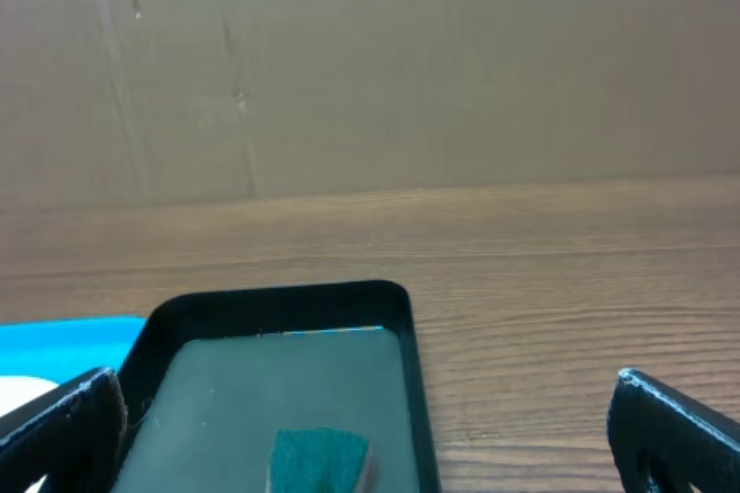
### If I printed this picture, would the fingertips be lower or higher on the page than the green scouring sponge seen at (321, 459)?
higher

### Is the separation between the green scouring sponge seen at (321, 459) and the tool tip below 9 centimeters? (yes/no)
no

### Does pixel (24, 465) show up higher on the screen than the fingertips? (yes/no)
no

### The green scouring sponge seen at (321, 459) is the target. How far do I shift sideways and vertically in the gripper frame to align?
2.2 centimeters to the left, 15.2 centimeters down

